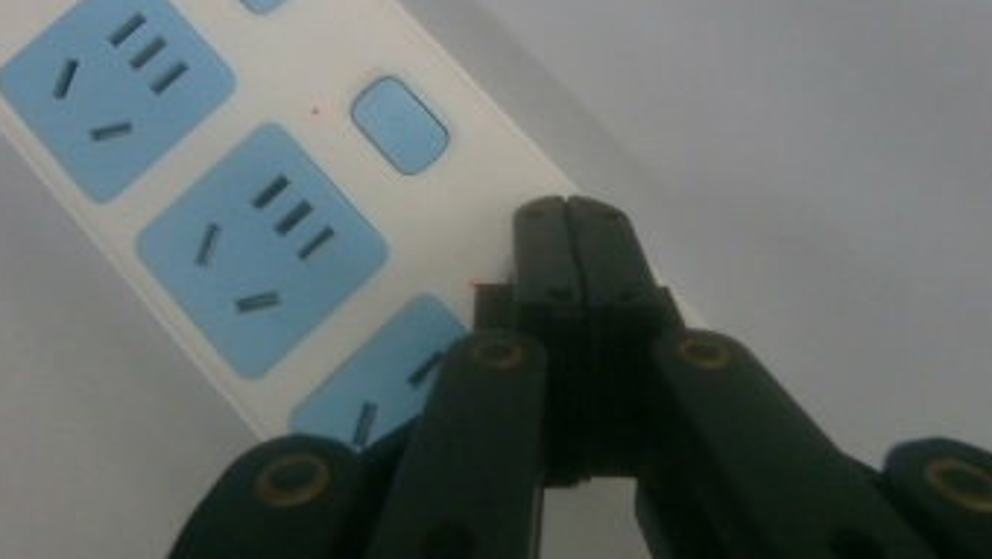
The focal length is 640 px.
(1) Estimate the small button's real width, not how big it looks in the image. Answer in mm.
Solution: about 11 millimetres
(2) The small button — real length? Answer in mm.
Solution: about 18 millimetres
